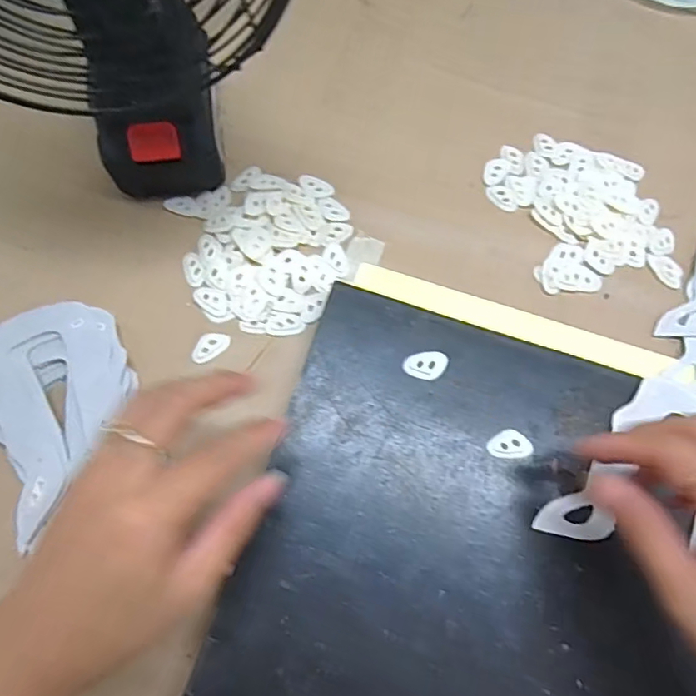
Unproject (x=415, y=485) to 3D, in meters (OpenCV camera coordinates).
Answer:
(0.039, 0.078, 0.309)

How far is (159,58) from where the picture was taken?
31.3cm

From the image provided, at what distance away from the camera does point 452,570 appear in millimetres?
294

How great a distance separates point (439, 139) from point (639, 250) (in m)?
0.167

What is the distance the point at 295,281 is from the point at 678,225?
281 millimetres

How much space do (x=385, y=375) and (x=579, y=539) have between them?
141 mm

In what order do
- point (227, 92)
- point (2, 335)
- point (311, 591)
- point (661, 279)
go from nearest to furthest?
point (311, 591)
point (2, 335)
point (661, 279)
point (227, 92)

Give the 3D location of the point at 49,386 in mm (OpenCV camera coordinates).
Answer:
(-183, 24, 333)

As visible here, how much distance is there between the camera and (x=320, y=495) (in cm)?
30.5

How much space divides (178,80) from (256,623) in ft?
1.011

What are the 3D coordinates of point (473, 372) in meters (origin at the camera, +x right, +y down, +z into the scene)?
(0.076, 0.015, 0.331)

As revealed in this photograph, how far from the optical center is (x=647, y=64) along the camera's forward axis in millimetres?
446

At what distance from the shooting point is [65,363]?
33.5cm

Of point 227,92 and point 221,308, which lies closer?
point 221,308

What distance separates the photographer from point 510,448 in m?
0.315

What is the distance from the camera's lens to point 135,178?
1.197ft

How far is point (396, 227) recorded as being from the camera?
1.276 ft

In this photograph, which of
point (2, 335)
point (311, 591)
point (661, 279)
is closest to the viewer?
point (311, 591)

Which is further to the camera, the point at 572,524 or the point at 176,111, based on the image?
the point at 176,111

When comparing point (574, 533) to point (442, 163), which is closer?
point (574, 533)

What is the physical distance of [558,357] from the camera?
337mm

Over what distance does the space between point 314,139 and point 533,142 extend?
0.549 ft

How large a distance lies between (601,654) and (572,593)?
32 mm
